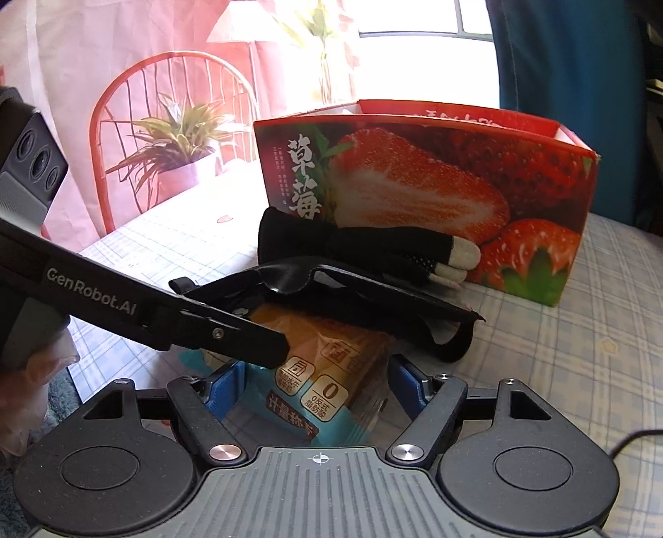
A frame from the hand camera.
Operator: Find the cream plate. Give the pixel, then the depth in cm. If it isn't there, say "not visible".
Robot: not visible
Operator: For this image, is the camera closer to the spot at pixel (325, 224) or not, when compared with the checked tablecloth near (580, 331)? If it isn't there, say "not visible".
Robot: Nope.
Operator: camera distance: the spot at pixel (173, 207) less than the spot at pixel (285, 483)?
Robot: Nope.
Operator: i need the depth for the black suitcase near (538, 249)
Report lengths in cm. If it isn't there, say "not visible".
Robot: not visible
